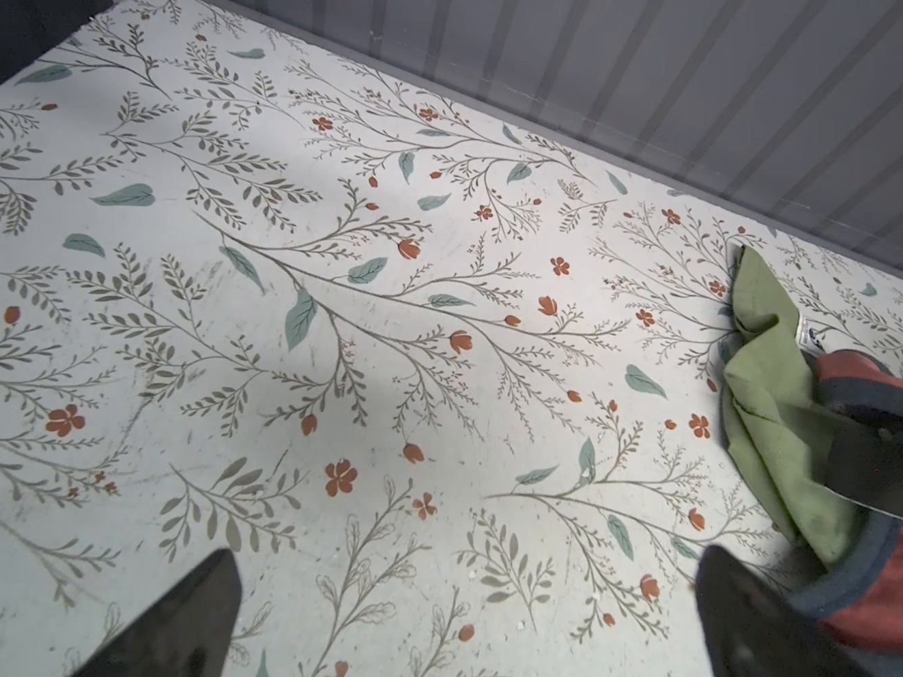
1. gripper pushed 10 in where it points... still short of the olive green garment at (782, 428)?
nope
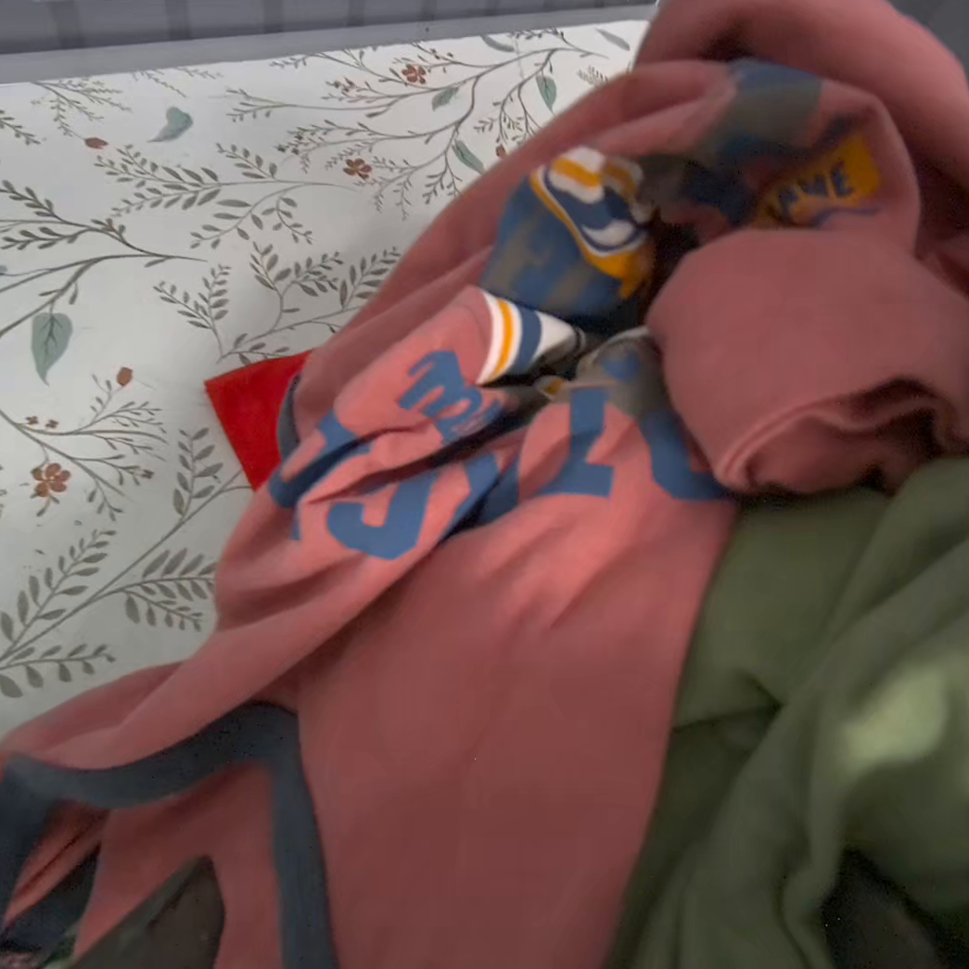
2. gripper pushed 5 in where it points... still short of the cloth at (429, 536)?
nope
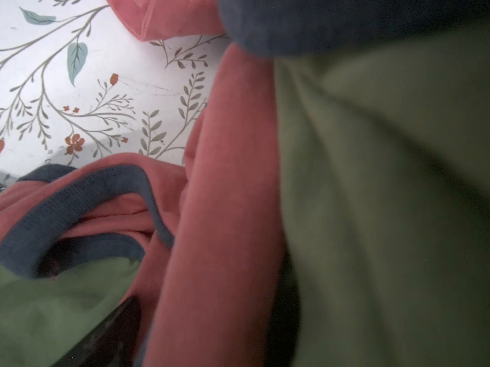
3. gripper pushed 0.8 in where it points... still short of the cloth at (150, 191)?
yep
